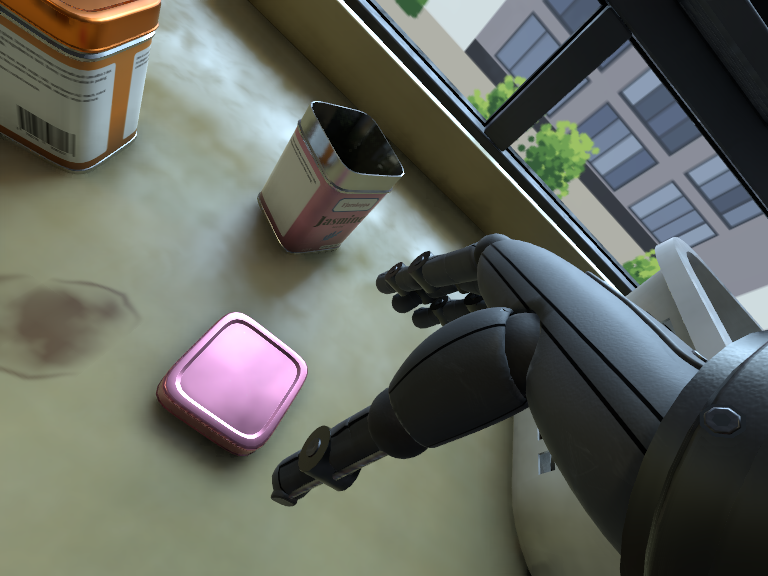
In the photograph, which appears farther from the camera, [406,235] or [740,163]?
[740,163]

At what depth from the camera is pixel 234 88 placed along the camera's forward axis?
407 mm

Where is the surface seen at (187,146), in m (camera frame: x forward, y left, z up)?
(0.328, 0.180, 0.130)

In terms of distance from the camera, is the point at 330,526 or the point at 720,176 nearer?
the point at 330,526

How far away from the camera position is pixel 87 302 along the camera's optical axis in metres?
0.22

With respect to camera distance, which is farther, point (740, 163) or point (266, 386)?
point (740, 163)

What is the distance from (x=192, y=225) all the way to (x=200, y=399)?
147 mm

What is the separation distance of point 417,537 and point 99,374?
0.25m

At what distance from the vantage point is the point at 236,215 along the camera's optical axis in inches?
12.76

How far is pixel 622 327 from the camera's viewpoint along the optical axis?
0.07 metres

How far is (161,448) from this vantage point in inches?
8.32

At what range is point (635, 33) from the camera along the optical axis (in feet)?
1.57

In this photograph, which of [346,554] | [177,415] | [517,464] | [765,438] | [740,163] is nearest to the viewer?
[765,438]

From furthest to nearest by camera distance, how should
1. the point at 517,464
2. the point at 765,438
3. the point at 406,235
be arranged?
the point at 406,235 → the point at 517,464 → the point at 765,438

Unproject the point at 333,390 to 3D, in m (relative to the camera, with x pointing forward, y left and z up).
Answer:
(0.297, 0.042, -0.085)

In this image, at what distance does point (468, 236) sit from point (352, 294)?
28.5 cm

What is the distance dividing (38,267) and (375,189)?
23.0cm

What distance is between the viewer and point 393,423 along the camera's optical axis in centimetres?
9.0

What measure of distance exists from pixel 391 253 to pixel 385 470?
23.7 centimetres

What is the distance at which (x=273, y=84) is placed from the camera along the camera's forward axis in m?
0.46

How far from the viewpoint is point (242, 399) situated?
235 millimetres

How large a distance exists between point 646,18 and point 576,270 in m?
0.59

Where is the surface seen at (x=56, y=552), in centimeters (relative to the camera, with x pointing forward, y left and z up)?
(16.9, 15.4, -12.5)
